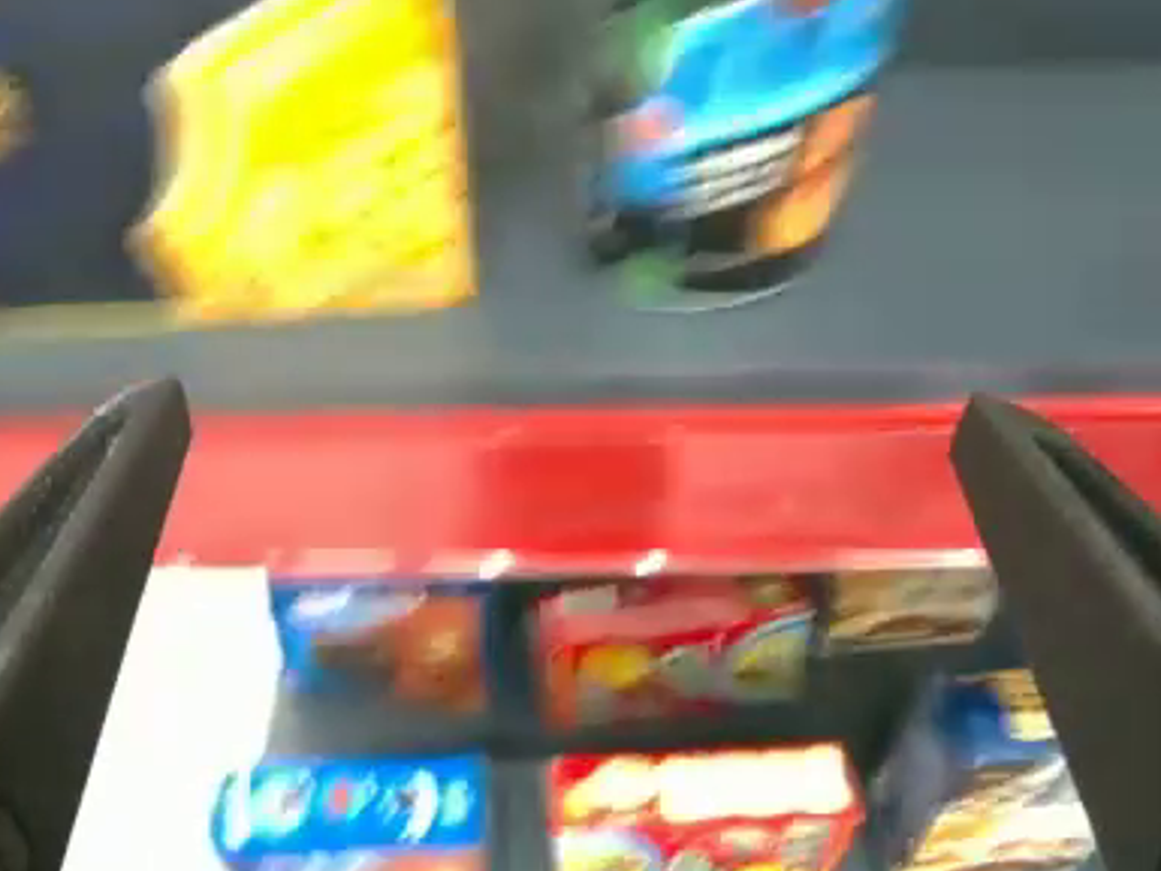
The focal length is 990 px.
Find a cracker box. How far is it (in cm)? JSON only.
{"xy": [695, 821], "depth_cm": 46.1}
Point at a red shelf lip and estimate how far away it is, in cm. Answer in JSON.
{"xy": [462, 492], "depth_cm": 23.2}
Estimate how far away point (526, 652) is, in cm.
59.0
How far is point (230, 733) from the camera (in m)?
0.573
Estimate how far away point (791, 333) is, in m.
0.232
